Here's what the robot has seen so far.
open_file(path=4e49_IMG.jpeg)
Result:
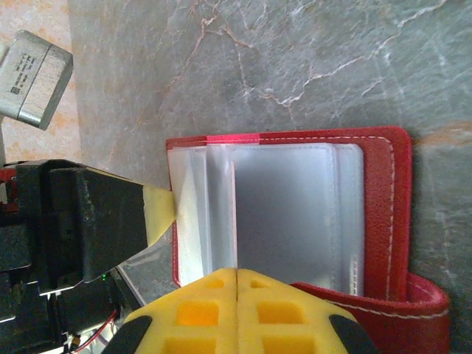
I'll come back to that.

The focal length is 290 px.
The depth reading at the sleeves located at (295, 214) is 0.105m.
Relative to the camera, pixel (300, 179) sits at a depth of 0.102m.
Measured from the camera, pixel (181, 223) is 0.183m away.
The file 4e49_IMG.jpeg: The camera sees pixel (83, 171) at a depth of 0.146m.
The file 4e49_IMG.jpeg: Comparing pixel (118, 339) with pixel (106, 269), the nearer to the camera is pixel (118, 339).
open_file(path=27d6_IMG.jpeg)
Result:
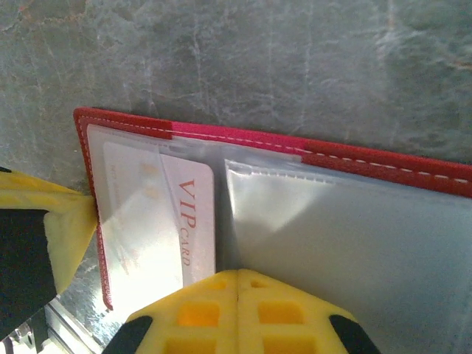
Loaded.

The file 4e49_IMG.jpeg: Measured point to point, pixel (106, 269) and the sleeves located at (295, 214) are 0.109m apart.
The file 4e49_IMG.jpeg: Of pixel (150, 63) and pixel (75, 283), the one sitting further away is pixel (150, 63).
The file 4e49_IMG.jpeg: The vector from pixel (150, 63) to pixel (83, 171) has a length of 0.110m.
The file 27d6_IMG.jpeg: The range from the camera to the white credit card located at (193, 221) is 0.096m.
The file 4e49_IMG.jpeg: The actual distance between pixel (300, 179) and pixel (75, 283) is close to 0.130m.
